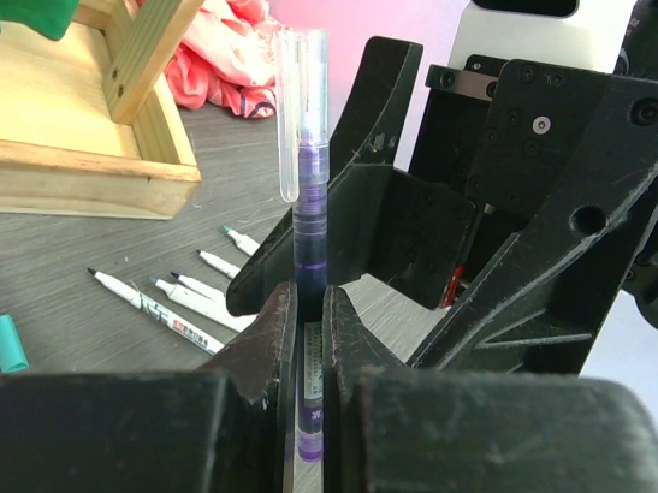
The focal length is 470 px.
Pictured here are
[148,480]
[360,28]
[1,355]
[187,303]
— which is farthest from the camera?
[360,28]

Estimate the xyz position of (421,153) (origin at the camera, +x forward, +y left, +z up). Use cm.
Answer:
(19.9, -3.9, 3.9)

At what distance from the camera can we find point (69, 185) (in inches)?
11.74

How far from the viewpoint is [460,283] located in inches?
7.49

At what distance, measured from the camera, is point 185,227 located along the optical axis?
1.295 feet

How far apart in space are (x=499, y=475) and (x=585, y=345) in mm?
140

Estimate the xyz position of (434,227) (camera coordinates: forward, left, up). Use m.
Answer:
(0.188, -0.042, 0.007)

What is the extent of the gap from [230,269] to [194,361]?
8.8 centimetres

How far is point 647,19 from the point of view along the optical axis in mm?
191

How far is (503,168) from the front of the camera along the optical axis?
0.542ft

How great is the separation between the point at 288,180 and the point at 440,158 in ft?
0.296

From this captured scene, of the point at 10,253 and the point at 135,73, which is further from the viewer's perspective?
the point at 135,73

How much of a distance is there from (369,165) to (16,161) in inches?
8.38

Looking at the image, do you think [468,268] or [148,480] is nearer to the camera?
[148,480]

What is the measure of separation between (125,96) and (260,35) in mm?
308

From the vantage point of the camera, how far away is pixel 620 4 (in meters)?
0.155

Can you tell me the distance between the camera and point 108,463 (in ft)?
0.101

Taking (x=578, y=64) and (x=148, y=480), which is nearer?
(x=148, y=480)

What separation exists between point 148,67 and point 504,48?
28.6 cm

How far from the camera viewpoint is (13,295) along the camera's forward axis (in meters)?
0.273

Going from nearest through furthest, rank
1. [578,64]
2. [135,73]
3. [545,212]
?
[545,212] < [578,64] < [135,73]

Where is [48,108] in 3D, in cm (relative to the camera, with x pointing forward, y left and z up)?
(35.7, 21.9, 10.8)

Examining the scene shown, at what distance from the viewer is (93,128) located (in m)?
0.377
